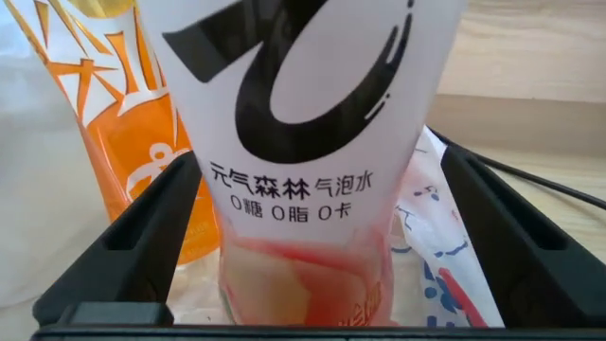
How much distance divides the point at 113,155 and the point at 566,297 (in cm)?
14.6

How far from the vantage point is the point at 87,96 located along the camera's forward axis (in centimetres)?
10.9

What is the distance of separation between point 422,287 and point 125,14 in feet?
0.514

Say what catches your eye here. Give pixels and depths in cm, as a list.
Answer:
- orange bottle (113, 123): 11.6 cm
- white-and-pink bottle (303, 142): 5.7 cm

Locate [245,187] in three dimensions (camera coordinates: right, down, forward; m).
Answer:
(-0.012, 0.003, 0.066)

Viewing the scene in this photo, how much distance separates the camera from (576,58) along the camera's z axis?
1.116ft

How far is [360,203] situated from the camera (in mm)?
71

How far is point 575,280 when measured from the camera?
6.7 centimetres

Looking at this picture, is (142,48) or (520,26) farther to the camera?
(520,26)

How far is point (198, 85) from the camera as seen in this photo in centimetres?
5.4

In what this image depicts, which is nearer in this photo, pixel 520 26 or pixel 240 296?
pixel 240 296

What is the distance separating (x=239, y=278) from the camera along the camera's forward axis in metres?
0.090

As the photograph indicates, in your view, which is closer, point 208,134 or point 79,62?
point 208,134

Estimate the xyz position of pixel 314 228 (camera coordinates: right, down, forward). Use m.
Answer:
(0.003, 0.013, 0.072)

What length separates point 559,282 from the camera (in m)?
0.067

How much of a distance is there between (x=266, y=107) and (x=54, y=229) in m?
0.181

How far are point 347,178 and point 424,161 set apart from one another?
121mm

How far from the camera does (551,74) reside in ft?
1.160
